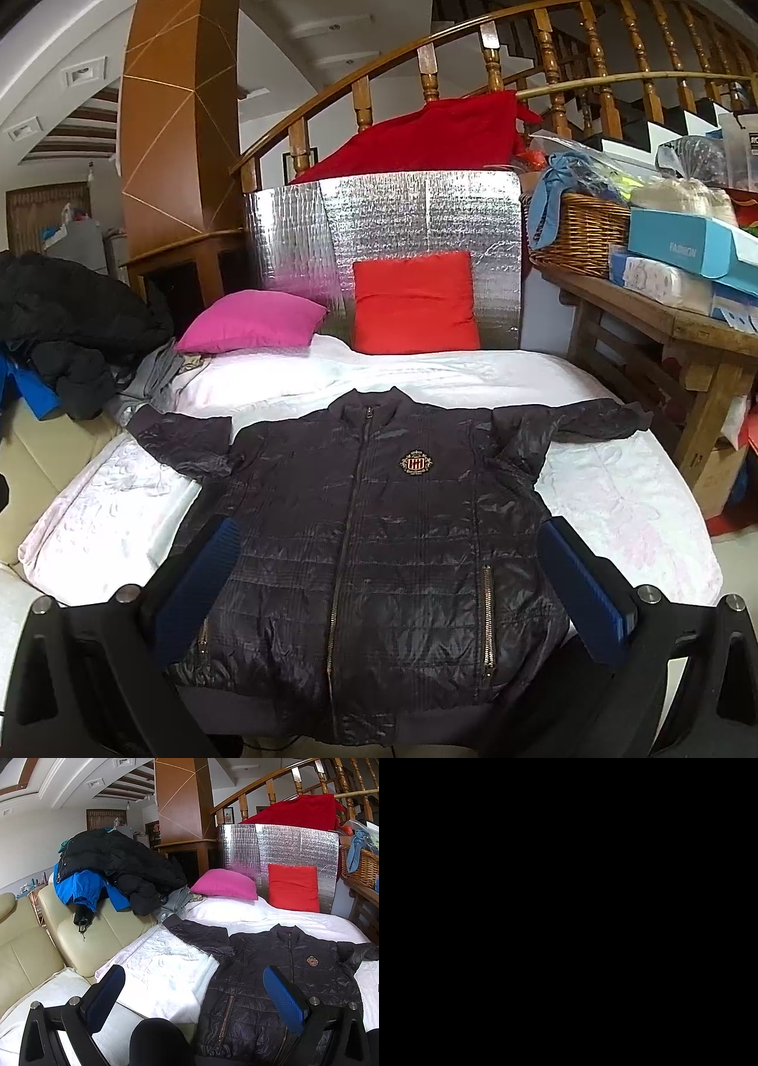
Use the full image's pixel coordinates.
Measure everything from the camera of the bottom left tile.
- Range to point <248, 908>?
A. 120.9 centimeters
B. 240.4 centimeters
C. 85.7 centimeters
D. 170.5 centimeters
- C. 85.7 centimeters
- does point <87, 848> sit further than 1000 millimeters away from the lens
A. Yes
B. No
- B. No
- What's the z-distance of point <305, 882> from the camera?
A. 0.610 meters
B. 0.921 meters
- B. 0.921 meters
